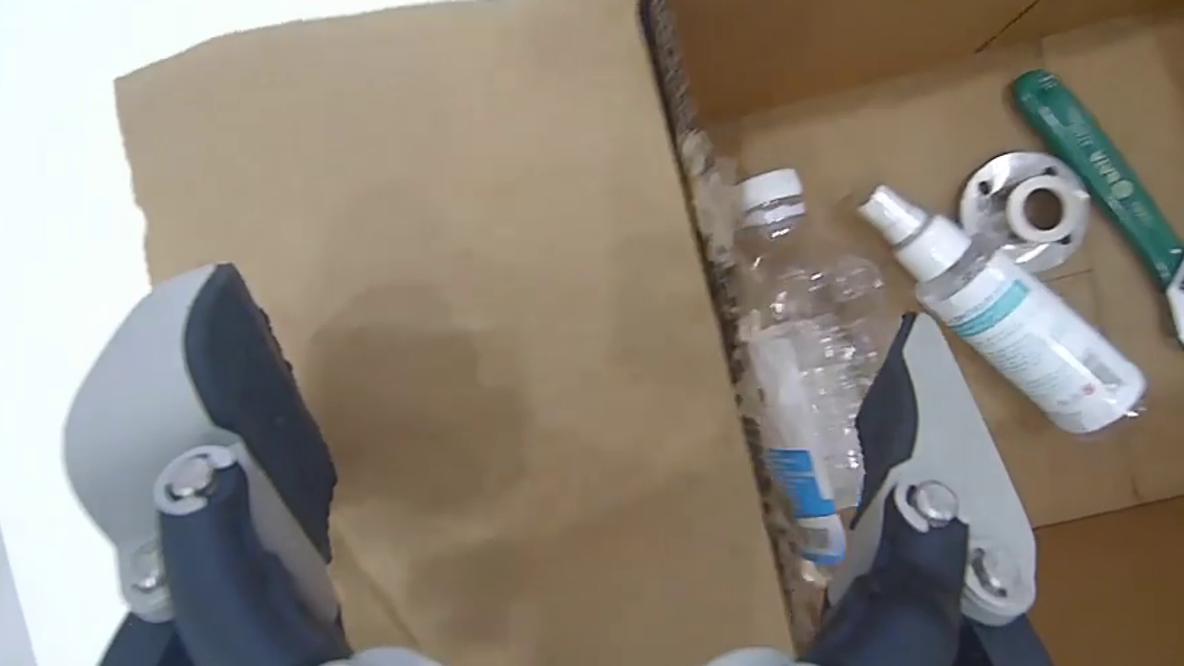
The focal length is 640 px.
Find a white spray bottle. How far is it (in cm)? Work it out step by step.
Location: (1000, 309)
Opposite edges: (870, 194), (1121, 417)
Apparent span = √((1121 − 870)² + (417 − 194)²) = 336 px
True span ≈ 13.5 cm
Distance = focal length × true span / apparent span = 640 × 13.5 / 336 = 25.7 cm
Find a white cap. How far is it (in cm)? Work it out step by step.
Location: (928, 245)
Opposite edges: (878, 187), (949, 266)
Apparent span = √((949 − 878)² + (266 − 187)²) = 106 px
True span ≈ 4.4 cm
Distance = focal length × true span / apparent span = 640 × 4.4 / 106 = 26.6 cm
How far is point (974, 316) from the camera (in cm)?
26.0
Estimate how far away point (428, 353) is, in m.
0.15
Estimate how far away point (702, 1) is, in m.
0.18
